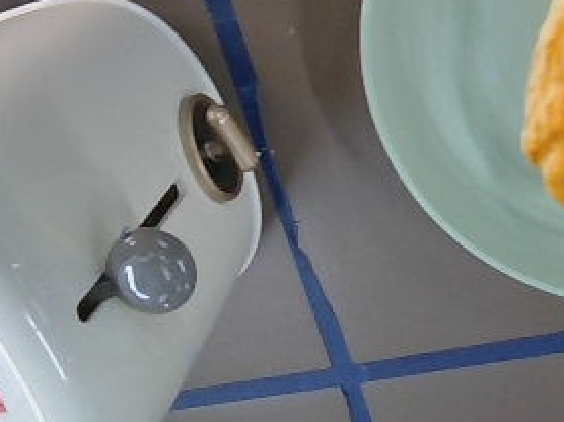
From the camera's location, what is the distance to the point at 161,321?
27.4 centimetres

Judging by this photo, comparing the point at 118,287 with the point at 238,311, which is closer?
the point at 118,287

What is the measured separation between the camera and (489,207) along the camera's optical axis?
0.350 metres

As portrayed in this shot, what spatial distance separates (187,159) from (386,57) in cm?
7.8

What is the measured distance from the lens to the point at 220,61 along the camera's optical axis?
36.0 cm

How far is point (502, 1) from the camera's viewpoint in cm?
32.3

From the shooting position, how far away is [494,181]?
0.351 metres

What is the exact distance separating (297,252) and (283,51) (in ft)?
0.286

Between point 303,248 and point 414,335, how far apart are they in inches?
2.38

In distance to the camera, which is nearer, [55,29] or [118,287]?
[118,287]

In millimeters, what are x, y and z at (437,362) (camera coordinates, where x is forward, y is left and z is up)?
(402, -66, -64)

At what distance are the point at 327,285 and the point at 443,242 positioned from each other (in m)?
0.053

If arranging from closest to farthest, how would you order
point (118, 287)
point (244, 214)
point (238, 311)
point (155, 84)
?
1. point (118, 287)
2. point (155, 84)
3. point (244, 214)
4. point (238, 311)

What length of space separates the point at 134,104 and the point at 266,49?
2.80 inches

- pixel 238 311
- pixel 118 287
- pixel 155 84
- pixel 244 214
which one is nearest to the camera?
pixel 118 287

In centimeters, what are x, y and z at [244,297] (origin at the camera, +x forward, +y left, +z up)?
(40.7, 1.6, -3.7)

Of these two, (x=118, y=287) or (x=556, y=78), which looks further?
(x=556, y=78)

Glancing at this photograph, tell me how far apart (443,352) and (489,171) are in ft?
0.294

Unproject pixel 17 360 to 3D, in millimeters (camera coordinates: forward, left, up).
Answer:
(235, 65, -37)

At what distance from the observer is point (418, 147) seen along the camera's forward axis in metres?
0.339

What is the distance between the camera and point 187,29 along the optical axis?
1.169 feet

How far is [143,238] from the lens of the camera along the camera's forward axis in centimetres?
25.1

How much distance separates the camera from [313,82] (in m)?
0.356
